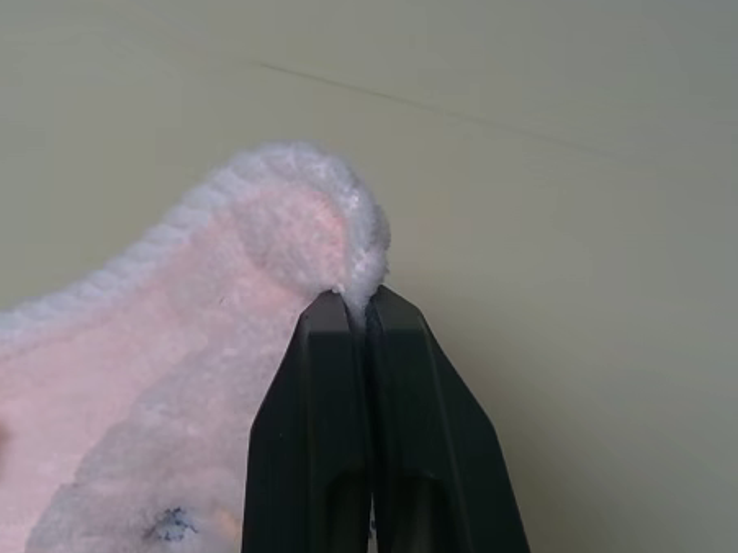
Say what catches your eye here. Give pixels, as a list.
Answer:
- small grey motif [175,534]

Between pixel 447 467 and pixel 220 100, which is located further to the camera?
pixel 220 100

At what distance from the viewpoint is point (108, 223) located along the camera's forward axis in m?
0.282

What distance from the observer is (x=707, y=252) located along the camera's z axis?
289 millimetres

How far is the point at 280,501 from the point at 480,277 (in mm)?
212

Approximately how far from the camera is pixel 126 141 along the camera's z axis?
0.980ft

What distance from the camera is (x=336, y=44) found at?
0.322m

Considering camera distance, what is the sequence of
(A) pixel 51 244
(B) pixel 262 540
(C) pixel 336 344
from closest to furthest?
(B) pixel 262 540 → (C) pixel 336 344 → (A) pixel 51 244

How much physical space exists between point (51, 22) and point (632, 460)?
0.341 meters

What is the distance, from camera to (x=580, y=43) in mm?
326

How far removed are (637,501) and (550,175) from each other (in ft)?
0.460

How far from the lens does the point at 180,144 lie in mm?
299

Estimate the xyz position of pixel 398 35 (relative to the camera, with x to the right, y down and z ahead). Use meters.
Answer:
(0.014, -0.121, 0.325)

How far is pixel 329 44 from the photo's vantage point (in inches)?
12.67

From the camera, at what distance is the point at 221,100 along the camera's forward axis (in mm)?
309

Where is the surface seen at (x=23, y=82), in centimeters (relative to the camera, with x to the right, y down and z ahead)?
(-17.4, -9.8, 30.6)

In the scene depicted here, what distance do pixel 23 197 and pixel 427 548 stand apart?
0.272 metres

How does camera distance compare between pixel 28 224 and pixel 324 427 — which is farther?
pixel 28 224
